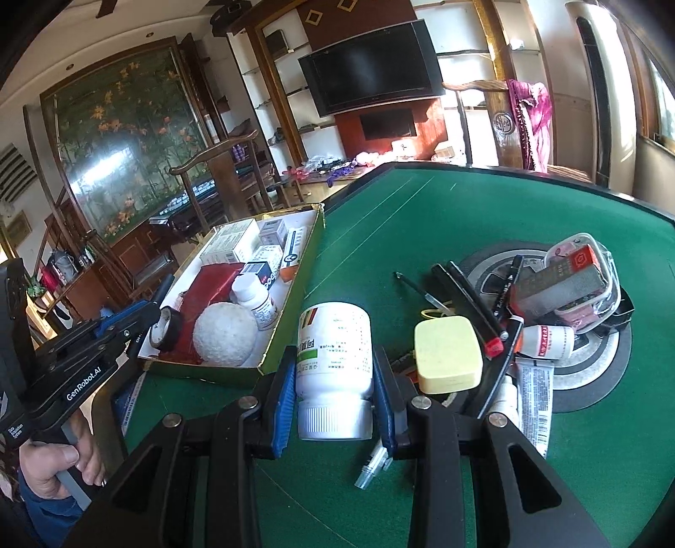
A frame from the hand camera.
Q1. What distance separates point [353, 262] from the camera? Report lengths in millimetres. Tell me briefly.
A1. 353 millimetres.

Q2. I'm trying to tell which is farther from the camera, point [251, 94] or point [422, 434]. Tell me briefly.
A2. Point [251, 94] is the more distant one.

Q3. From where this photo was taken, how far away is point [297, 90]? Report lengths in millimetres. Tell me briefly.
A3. Its depth is about 2133 millimetres.

